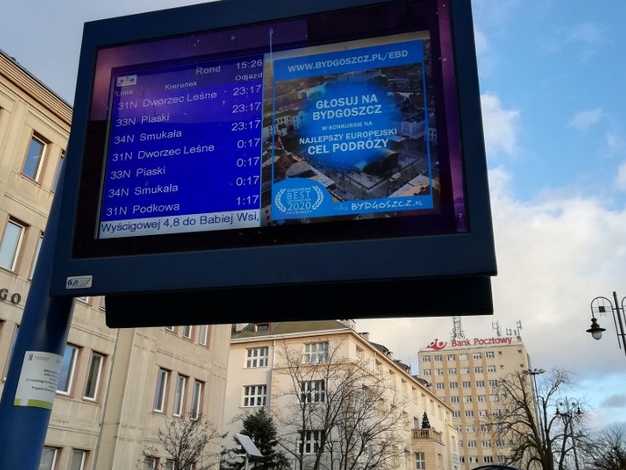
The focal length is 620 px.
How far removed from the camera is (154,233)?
17.6 ft

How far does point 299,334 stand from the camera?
183 feet

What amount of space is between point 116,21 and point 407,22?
295 cm

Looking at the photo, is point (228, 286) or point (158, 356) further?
point (158, 356)

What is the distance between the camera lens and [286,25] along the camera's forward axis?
5747 mm

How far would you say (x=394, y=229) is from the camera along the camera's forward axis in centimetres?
485

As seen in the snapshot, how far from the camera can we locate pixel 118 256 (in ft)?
17.5

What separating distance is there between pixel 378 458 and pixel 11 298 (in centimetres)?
3026

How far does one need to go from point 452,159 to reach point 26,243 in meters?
20.6

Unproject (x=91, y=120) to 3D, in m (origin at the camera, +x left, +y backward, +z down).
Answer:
(2.12, -5.95, -1.10)

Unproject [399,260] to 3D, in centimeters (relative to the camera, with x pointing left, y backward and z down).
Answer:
(-66, -473, 20)

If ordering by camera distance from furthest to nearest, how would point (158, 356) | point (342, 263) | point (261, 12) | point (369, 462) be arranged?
1. point (369, 462)
2. point (158, 356)
3. point (261, 12)
4. point (342, 263)

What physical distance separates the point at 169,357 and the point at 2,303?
9.73 meters

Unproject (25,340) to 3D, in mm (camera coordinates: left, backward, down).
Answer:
(2654, -5792, 970)

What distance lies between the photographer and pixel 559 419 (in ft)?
123

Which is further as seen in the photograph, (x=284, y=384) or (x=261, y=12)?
(x=284, y=384)

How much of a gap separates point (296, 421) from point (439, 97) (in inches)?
1924

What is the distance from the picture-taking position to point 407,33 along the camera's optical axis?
544cm

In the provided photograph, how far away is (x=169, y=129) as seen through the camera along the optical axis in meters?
5.65

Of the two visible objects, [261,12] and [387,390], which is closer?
[261,12]

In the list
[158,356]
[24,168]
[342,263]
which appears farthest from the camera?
[158,356]

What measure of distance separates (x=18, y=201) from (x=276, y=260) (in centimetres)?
1977

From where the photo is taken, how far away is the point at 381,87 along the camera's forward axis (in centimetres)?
529
